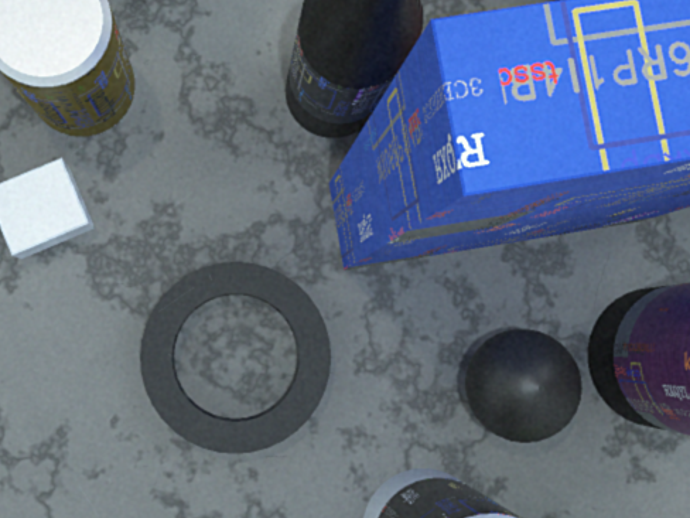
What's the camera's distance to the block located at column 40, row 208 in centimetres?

Estimated at 53.1 cm.

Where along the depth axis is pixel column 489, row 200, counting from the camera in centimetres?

30.9 cm.

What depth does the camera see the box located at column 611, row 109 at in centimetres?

The depth is 29.0 cm.

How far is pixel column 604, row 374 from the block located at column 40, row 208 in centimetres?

It's about 35.3 cm.

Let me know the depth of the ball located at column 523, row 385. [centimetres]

Close to 51.8 cm.

